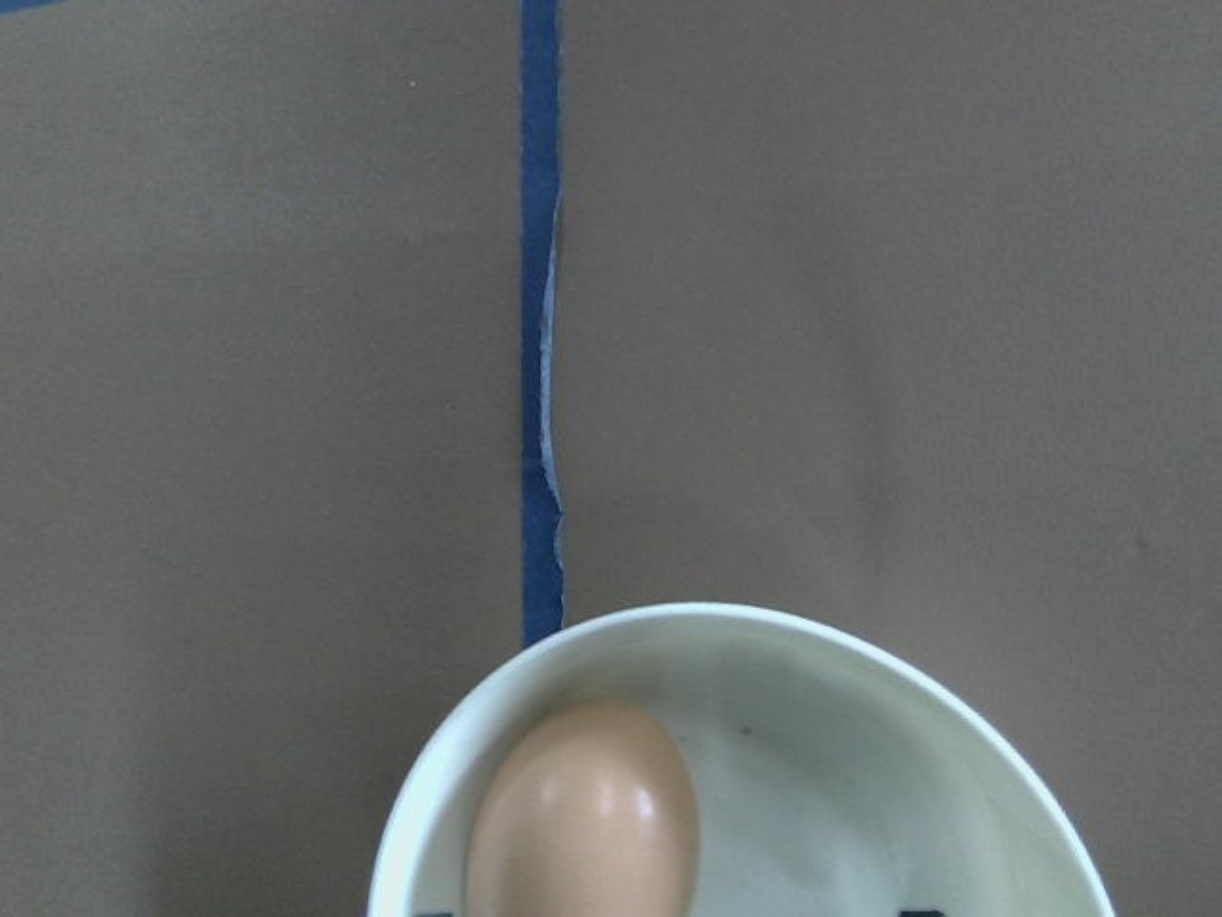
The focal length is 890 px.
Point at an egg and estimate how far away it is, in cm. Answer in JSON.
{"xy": [587, 822], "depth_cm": 15.7}
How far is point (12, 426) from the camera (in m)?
0.244
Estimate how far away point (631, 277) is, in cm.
20.1
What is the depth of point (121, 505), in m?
0.233
